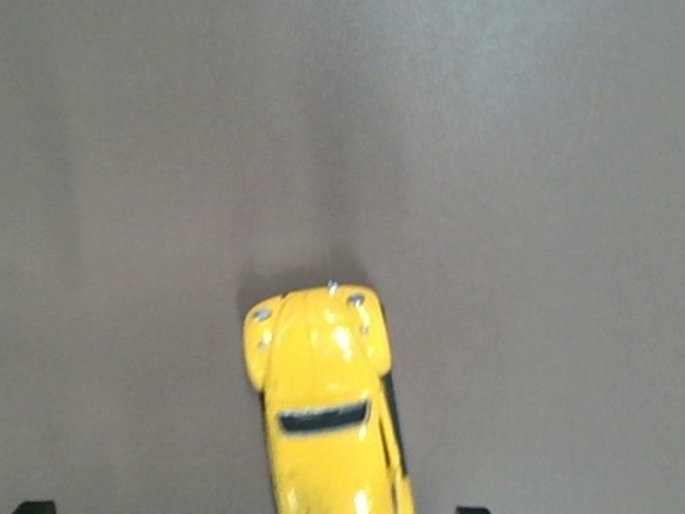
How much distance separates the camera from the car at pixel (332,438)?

Approximately 20.4 centimeters.

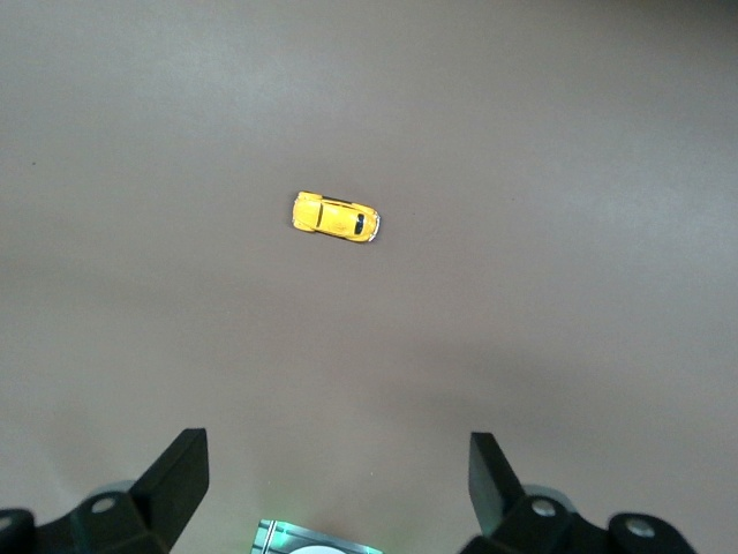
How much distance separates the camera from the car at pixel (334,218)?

Approximately 54.5 centimeters.

